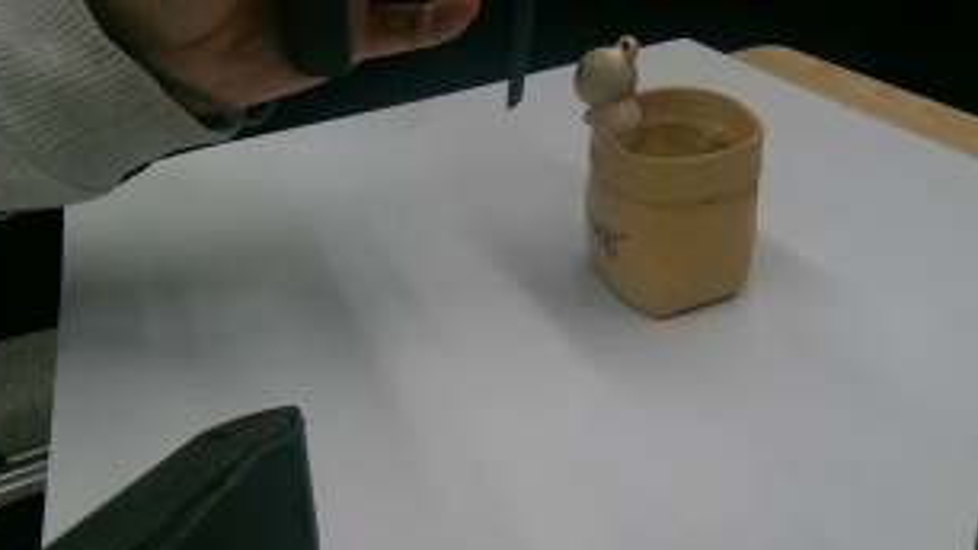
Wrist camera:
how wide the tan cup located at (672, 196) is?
The tan cup located at (672, 196): about 7.2 centimeters.
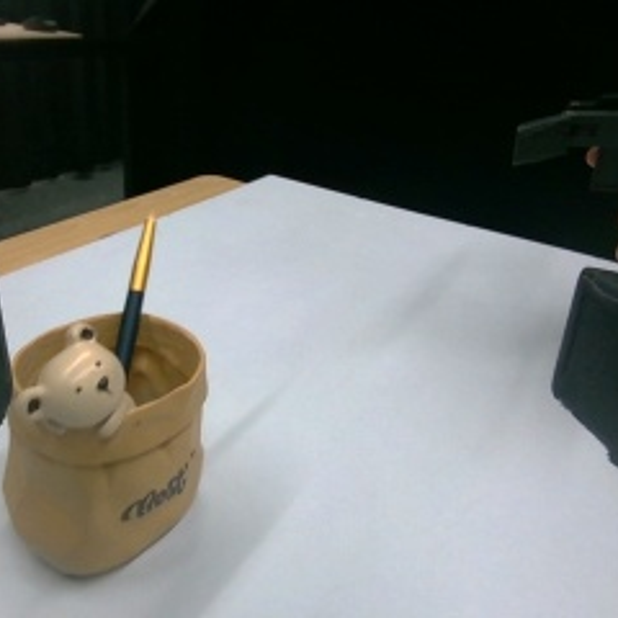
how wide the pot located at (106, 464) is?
The pot located at (106, 464): about 7.5 centimeters.
